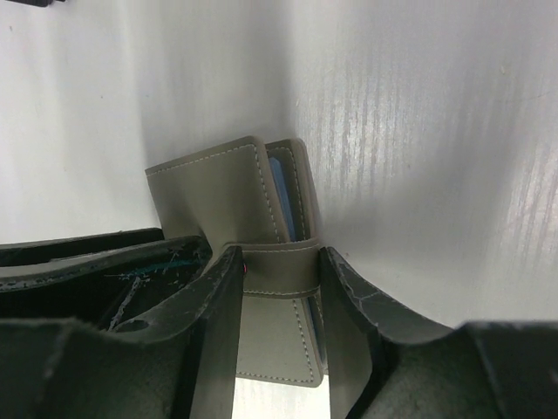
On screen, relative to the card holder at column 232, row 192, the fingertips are lower.
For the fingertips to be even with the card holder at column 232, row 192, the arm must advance 19 mm.
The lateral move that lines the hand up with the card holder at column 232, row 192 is 20 mm left.
